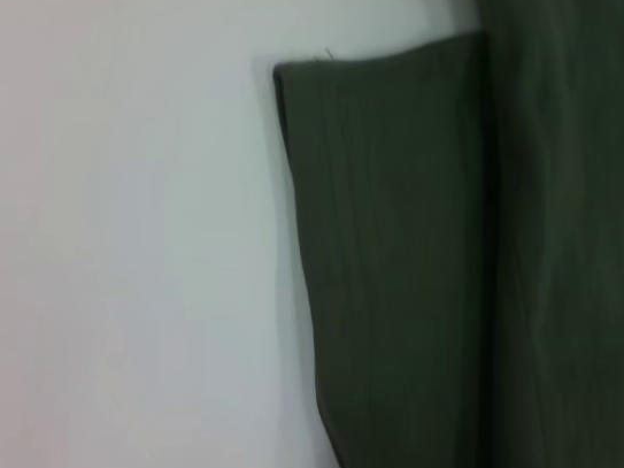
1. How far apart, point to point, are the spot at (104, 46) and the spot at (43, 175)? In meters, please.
0.040 meters
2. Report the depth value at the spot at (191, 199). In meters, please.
0.191 meters
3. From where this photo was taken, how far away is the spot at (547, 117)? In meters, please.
0.225 meters
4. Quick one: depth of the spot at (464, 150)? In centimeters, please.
22.7 centimeters
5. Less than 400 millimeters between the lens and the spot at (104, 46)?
Yes
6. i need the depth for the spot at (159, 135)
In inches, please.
7.5 inches
